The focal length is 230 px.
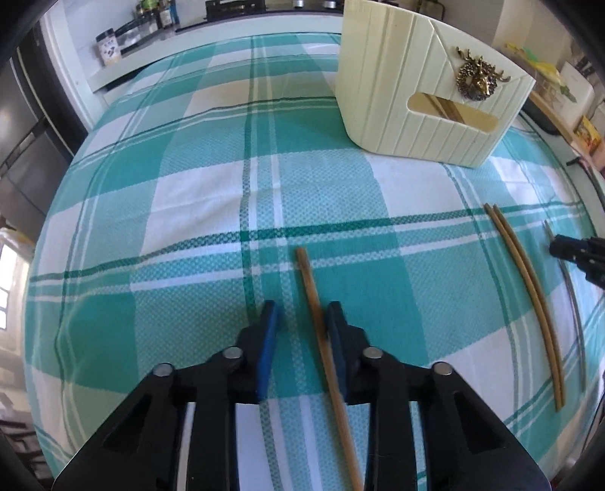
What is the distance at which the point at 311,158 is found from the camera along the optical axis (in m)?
0.175

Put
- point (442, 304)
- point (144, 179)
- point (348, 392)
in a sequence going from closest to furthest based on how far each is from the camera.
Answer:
point (348, 392) → point (442, 304) → point (144, 179)

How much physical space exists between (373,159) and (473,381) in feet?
0.605

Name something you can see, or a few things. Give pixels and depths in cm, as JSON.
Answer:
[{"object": "cream ribbed utensil holder", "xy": [424, 83], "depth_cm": 11.2}]

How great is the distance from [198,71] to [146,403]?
1.418 feet

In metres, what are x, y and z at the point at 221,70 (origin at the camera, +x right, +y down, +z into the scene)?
(-0.123, -0.282, 0.270)

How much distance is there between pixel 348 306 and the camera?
127 mm

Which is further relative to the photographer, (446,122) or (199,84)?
(199,84)

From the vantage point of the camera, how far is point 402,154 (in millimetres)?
175

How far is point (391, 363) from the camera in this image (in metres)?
0.071

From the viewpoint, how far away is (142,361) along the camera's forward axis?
0.353 feet

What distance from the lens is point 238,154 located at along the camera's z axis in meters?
0.176

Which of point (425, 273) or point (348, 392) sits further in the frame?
point (425, 273)

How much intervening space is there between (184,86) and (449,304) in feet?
1.331

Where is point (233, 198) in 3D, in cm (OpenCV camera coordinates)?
(-4.7, -3.7, 15.7)

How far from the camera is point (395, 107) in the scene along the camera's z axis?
0.135m

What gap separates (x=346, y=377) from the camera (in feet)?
0.232

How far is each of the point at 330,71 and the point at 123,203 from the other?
30.4 cm
